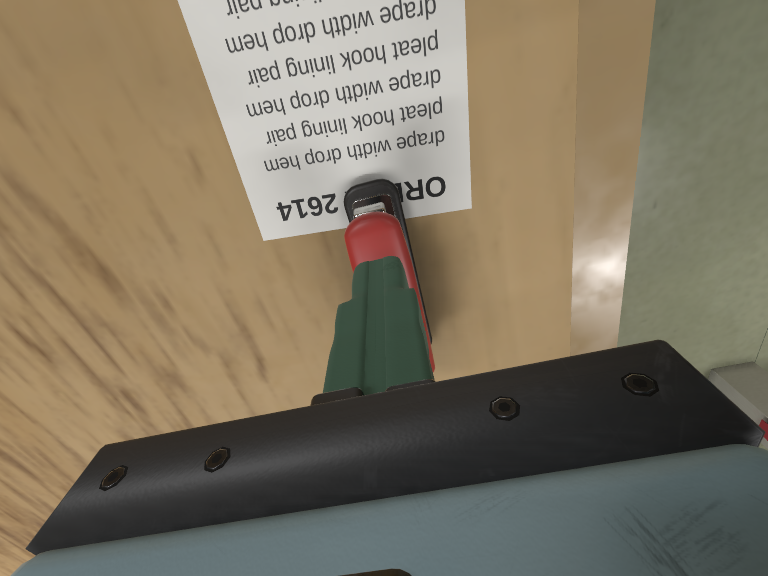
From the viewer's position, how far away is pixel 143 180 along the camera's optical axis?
0.23m

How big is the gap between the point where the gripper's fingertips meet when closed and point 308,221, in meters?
0.12

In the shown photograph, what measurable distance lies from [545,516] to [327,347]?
0.902 feet

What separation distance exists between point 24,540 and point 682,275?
176.5 cm

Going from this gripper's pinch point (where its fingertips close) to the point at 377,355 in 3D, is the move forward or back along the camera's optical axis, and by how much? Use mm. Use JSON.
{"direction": "back", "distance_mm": 57}

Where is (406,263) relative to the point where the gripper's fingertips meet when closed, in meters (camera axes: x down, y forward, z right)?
(-0.010, 0.051, 0.014)

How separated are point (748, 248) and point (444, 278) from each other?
152.0 cm

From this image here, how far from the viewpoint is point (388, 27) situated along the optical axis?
194mm

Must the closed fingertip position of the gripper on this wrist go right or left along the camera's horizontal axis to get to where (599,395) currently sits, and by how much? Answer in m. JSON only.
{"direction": "right", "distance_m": 0.034}

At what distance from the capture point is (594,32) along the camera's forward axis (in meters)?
0.20

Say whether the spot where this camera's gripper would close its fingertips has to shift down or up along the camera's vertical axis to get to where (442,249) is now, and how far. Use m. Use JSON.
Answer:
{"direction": "up", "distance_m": 0.025}

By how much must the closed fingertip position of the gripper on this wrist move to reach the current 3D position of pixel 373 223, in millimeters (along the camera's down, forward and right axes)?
(-31, 38, -5)

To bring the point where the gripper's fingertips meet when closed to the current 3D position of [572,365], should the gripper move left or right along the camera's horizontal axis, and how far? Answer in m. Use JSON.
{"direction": "right", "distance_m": 0.033}

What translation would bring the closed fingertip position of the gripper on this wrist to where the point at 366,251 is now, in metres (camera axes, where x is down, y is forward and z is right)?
(-0.016, 0.045, -0.009)

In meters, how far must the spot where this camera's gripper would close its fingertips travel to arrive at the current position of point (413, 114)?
0.12

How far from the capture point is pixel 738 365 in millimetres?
1466

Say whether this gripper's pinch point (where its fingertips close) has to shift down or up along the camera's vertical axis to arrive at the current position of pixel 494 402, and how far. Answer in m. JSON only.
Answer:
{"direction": "down", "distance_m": 0.023}

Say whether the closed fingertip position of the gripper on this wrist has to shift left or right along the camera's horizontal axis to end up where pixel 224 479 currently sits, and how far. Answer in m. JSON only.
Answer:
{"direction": "left", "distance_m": 0.026}

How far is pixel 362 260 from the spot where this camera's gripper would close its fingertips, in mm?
50

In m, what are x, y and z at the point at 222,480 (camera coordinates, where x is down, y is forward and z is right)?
(0.032, 0.059, -0.027)
